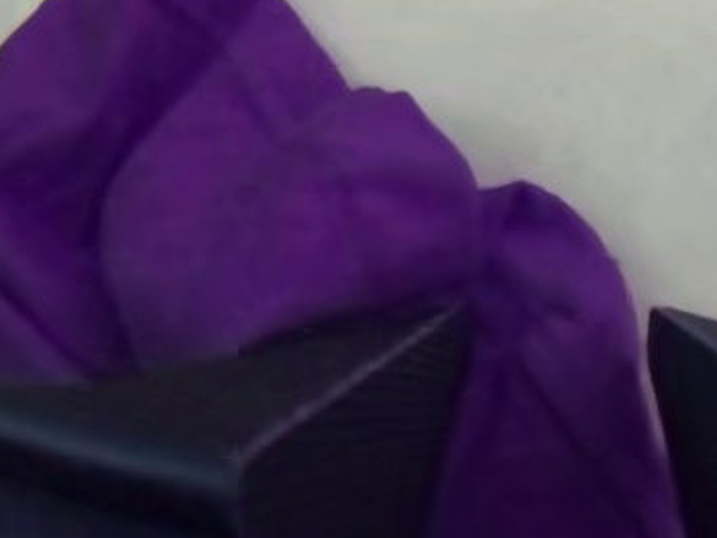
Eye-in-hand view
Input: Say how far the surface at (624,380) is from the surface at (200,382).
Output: 0.076 m
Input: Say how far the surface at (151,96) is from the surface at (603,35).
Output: 0.104 m
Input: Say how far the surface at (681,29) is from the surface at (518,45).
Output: 0.036 m
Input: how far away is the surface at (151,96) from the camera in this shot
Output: 0.156 m
